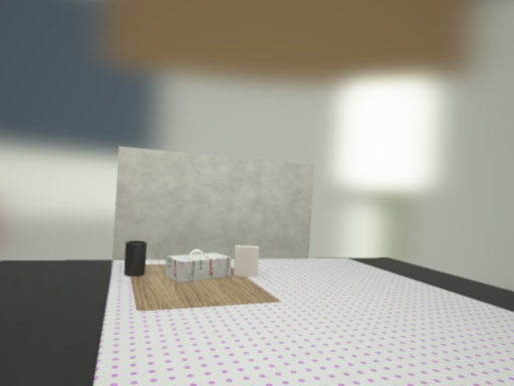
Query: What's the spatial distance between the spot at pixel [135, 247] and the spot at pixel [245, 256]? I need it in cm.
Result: 26.6
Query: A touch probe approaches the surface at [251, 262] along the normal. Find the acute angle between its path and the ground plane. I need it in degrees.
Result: 0
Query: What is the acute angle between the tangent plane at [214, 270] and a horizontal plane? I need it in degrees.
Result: 90
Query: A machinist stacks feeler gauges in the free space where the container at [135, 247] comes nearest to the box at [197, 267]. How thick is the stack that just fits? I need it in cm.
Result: 4.9
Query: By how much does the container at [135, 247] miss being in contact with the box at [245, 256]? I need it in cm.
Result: 21.5
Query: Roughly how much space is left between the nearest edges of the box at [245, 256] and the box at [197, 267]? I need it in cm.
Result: 0.9
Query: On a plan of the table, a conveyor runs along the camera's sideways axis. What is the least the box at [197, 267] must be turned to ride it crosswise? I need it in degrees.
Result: 49
